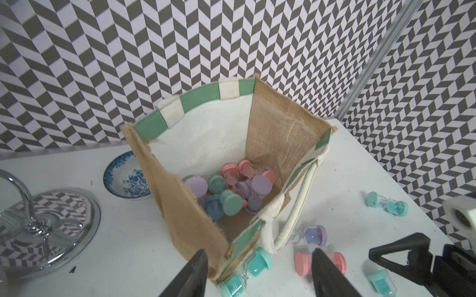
### Should the end effector go left or right so it's aligned with the chrome stand at <77, 213>?
left

### Forward gap along the tool axis between gripper tips and the chrome stand at <77, 213>?
about 17.4 cm

